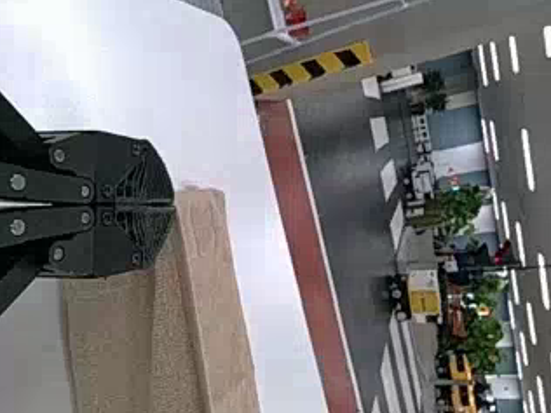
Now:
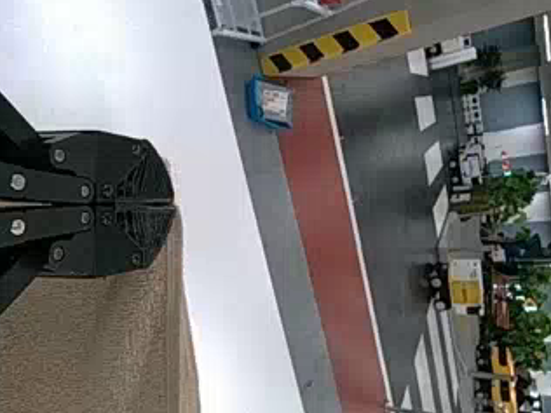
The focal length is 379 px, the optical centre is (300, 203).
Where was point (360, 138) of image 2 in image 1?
[322, 157]
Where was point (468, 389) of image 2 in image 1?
[430, 396]
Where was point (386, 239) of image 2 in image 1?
[349, 253]
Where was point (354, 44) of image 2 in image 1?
[321, 71]
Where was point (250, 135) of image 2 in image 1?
hidden
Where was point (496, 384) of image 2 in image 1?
[455, 389]
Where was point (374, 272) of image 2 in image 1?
[340, 285]
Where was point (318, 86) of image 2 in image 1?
[284, 108]
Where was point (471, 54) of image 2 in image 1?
[418, 79]
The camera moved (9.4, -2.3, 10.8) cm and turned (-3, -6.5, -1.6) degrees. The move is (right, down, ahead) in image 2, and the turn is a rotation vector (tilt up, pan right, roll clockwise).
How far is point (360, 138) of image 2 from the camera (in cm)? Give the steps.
Match in image 1: (322, 157)
Lens distortion: small
With the camera's turn undone = (322, 157) rotated by (3, 6.5, 1.6) degrees = (368, 137)
Shift in x = 368 - 360 = 8 px, too small to triangulate
Depth by eye ≈ 350.9 cm
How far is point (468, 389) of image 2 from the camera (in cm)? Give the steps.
Match in image 1: (430, 396)
Lens distortion: small
With the camera's turn undone = (430, 396) rotated by (3, 6.5, 1.6) degrees = (471, 384)
Shift in y = 384 - 389 = -5 px, too small to triangulate
Depth by eye ≈ 713.8 cm
